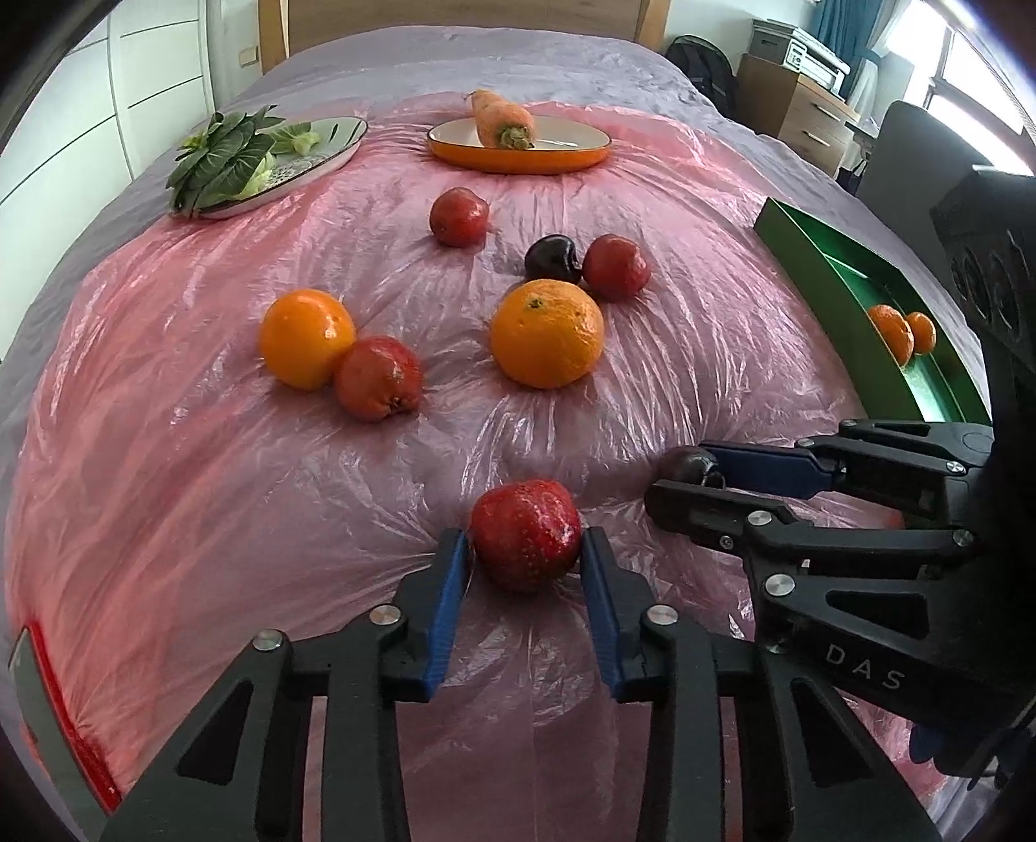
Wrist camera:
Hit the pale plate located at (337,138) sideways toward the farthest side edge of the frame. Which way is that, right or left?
right

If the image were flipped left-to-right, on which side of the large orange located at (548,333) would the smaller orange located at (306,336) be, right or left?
right

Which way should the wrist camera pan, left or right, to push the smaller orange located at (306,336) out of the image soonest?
right

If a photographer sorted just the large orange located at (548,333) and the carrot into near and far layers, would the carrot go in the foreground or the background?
the background

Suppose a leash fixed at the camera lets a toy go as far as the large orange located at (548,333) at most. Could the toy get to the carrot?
no

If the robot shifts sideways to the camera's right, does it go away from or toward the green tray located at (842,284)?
toward

